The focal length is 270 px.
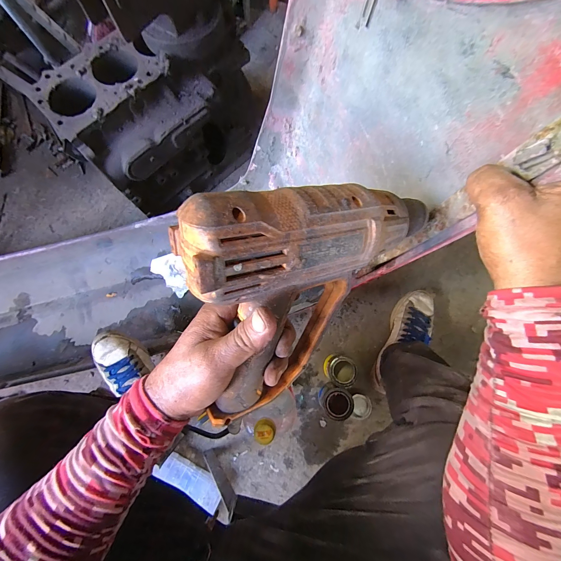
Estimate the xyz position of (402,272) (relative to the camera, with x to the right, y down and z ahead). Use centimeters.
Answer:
(36.0, -2.5, 79.6)

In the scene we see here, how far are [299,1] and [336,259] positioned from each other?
35.7 cm

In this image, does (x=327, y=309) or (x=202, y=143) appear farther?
(x=202, y=143)

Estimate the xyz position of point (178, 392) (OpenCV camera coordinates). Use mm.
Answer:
(-74, 81, 195)

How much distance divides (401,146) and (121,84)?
54.1 cm

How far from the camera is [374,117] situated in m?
0.341

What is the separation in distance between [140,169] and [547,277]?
2.184ft

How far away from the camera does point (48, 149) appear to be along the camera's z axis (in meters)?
0.862

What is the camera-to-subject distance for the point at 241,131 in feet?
2.580

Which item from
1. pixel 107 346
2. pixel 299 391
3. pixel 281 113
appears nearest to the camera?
pixel 281 113

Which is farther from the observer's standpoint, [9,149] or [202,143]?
[9,149]

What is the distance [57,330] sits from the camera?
73.3 cm

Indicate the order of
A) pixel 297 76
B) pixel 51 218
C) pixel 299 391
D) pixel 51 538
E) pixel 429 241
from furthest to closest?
pixel 51 218 → pixel 299 391 → pixel 297 76 → pixel 429 241 → pixel 51 538

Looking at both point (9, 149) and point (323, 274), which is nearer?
point (323, 274)

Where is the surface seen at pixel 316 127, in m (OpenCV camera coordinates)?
(0.060, -0.253, 0.446)

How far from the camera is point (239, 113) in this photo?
29.23 inches

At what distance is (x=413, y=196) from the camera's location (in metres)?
0.322

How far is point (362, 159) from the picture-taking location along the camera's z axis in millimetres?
384

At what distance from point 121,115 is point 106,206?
0.393m

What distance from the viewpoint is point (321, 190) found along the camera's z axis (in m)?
0.192

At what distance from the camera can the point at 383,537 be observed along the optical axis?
261 mm

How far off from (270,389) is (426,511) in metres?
0.178

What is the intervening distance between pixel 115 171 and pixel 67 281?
39.3cm
